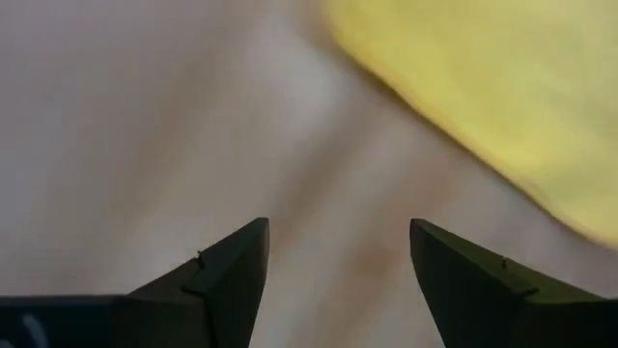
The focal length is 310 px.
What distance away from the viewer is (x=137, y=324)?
1.55 inches

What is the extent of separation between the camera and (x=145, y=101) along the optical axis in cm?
12.7

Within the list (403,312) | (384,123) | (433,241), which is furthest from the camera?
(403,312)

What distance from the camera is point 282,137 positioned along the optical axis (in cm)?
14.4

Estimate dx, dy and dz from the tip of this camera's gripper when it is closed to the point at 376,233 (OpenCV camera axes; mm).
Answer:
(25, 12, 60)

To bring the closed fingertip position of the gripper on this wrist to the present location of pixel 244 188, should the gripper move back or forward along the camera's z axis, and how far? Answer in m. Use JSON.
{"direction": "forward", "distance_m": 0.036}

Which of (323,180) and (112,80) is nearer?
(112,80)

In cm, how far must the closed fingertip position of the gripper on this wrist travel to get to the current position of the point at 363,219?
5.8

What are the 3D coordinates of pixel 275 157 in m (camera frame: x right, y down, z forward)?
(-0.017, -0.009, 0.146)

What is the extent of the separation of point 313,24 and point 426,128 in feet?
0.249

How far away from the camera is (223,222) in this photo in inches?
5.79

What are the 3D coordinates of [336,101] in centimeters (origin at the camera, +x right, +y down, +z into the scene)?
(1.2, -3.5, 14.6)

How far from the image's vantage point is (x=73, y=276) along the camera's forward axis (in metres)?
0.137

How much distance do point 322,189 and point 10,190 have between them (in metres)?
0.129

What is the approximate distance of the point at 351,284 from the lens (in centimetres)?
17.3

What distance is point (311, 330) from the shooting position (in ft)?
0.571

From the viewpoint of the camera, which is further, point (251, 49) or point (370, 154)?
point (370, 154)

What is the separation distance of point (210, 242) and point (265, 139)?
0.055 m

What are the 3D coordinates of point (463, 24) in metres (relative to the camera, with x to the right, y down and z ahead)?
(0.075, -0.075, 0.153)

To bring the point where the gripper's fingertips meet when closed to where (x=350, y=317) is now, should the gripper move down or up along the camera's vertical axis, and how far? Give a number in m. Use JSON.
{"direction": "down", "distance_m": 0.062}

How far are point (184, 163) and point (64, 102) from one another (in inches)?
1.95

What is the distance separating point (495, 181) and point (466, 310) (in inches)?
5.18

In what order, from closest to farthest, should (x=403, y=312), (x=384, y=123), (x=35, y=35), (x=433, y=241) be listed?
(x=433, y=241), (x=35, y=35), (x=384, y=123), (x=403, y=312)

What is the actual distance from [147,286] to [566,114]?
226 mm

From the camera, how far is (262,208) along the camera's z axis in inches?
5.90

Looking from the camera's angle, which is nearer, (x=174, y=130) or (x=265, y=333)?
(x=174, y=130)

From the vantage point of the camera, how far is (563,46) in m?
0.170
